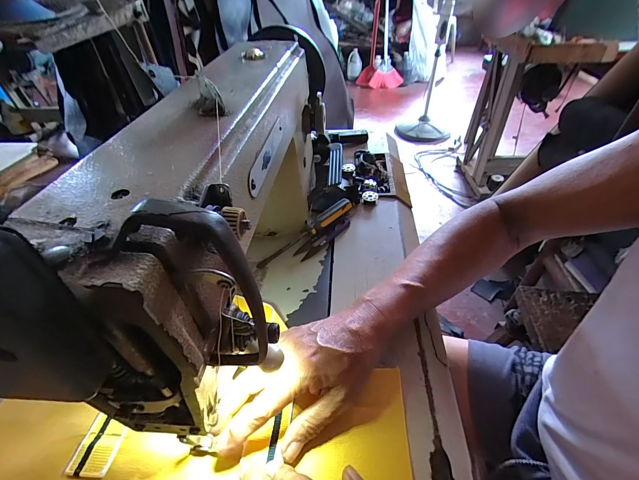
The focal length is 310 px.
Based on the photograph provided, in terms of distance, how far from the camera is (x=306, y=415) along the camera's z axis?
0.799 feet

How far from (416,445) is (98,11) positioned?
0.677m

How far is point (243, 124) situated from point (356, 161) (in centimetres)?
39.6

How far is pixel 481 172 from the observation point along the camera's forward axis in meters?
1.834

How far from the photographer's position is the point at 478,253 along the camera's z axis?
0.334 m

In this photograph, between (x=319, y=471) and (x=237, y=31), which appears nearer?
(x=319, y=471)

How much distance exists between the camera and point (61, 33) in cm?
38.3

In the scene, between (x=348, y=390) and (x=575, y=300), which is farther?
(x=575, y=300)

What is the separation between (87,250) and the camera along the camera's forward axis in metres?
0.107

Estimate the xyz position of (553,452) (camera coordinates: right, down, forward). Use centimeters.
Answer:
(24.9, 22.6, 32.9)

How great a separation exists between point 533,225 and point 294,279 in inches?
10.64

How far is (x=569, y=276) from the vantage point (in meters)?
0.894

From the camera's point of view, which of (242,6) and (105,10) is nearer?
(105,10)

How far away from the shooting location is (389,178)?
539mm

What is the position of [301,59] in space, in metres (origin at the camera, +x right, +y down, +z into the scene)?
(-0.023, -0.226, 0.386)

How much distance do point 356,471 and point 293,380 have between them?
0.085 meters

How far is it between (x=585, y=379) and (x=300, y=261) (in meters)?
0.308

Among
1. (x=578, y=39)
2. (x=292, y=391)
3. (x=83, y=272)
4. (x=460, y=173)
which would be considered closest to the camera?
(x=83, y=272)

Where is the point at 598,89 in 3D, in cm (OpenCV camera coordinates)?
(86.4, -46.6, 95.8)

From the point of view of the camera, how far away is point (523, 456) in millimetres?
375

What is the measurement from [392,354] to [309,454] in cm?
11.6

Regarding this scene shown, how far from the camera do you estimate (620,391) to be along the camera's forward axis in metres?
0.239

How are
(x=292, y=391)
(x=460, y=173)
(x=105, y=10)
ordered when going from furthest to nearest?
(x=460, y=173) → (x=105, y=10) → (x=292, y=391)
